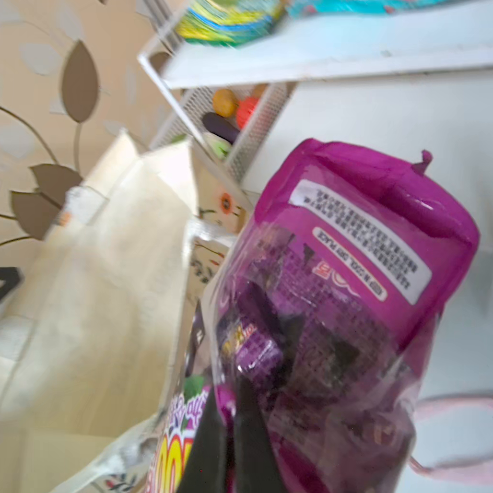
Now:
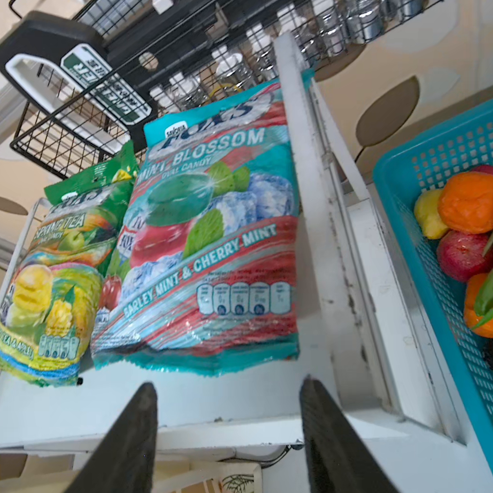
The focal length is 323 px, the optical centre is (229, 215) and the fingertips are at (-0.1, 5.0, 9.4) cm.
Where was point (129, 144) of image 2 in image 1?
out of view
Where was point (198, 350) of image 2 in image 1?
out of view
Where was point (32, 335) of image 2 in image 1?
[230, 6]
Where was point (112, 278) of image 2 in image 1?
out of view
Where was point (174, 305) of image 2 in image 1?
out of view
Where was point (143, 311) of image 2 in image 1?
out of view
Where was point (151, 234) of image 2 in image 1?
out of view
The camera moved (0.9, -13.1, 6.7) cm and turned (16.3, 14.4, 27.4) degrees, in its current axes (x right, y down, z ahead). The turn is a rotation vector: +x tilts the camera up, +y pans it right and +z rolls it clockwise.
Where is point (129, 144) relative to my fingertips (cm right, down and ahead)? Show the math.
Same point in image 1: out of view, so can't triangulate
Estimated depth ≈ 25.3 cm
Right of the camera ≈ -7.9 cm
Down from the camera ≈ -5.2 cm
From the fingertips = (right, down, depth) - fingertips = (-7.9, -5.2, 25.3) - (-0.1, 5.0, 9.4) = (-7.8, -10.2, 15.9) cm
Is that point where the fingertips would close? no
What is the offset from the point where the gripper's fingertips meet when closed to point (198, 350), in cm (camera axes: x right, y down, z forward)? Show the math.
Same point in image 1: out of view, so can't triangulate
Estimated depth ≈ 13.6 cm
Right of the camera ≈ -1.3 cm
Down from the camera ≈ 5.3 cm
From the fingertips = (right, down, depth) - fingertips = (-1.3, 5.3, 13.6) - (-0.1, 5.0, 9.4) = (-1.2, 0.3, 4.2) cm
Is that point where the fingertips would close? no
